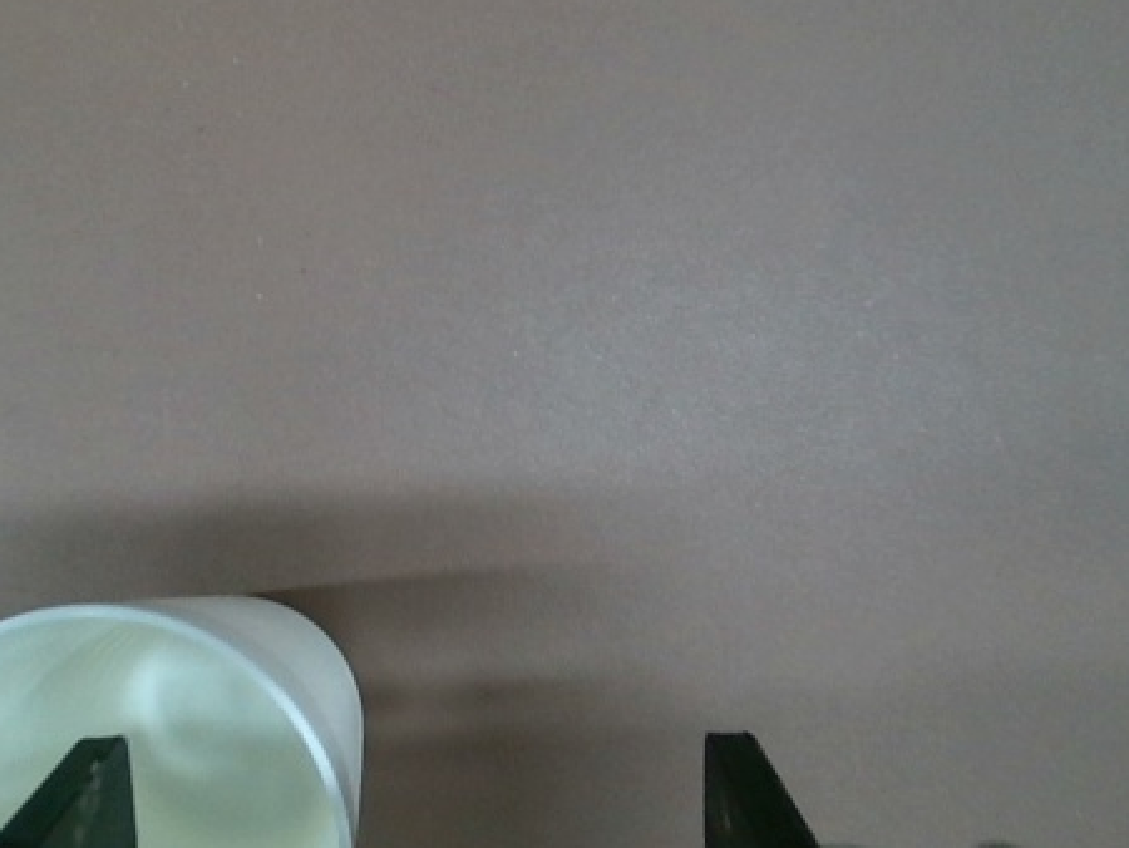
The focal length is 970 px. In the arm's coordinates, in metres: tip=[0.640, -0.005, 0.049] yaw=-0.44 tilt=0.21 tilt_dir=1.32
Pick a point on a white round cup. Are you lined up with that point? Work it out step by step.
White round cup: pixel (237, 708)
Going straight down, the gripper lands at: (439, 680)
Gap right in the picture ≈ -0.046 m
Gap up in the picture ≈ -0.005 m
Picture right, in the arm's axes = (cos(yaw), sin(yaw)) = (cos(-0.44), sin(-0.44)) = (0.905, -0.426)
Picture up, in the arm's axes = (-sin(yaw), cos(yaw)) = (0.426, 0.905)
Move = gap right × picture right + gap up × picture up = -0.046 × (0.905, -0.426) + (-0.005) × (0.426, 0.905) = (-0.044, 0.015) m
New position = tip + move = (0.640, -0.005) + (-0.044, 0.015) = (0.596, 0.010) m
Length of the move = √((-0.044)² + 0.015²) = 0.046 m
Lined up (within 0.02 m)? 0.046 ≥ 0.02, so no
